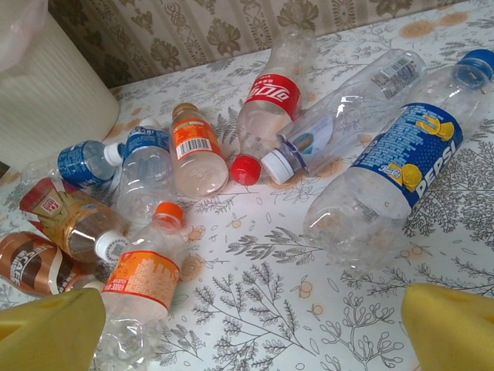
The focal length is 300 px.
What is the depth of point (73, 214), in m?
0.322
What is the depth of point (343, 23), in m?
0.481
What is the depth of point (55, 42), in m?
0.453
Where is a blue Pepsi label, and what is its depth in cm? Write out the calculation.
Location: (411, 154)
Opposite edges: (388, 130), (440, 170)
Size in pixels = sqrt((440 - 388)**2 + (170 - 130)**2) = 66 px
Physical size ~ 4.7 cm
Distance = focal length * physical size / size in pixels = 300 * 4.7 / 66 = 21.4 cm
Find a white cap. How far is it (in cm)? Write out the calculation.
Location: (279, 168)
Opposite edges: (267, 153), (287, 179)
Size in pixels = sqrt((287 - 267)**2 + (179 - 153)**2) = 33 px
Physical size ~ 3.1 cm
Distance = focal length * physical size / size in pixels = 300 * 3.1 / 33 = 28.2 cm
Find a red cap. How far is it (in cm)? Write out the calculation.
Location: (245, 169)
Opposite edges: (231, 165), (260, 175)
Size in pixels = sqrt((260 - 231)**2 + (175 - 165)**2) = 31 px
Physical size ~ 3.0 cm
Distance = focal length * physical size / size in pixels = 300 * 3.0 / 31 = 29.0 cm
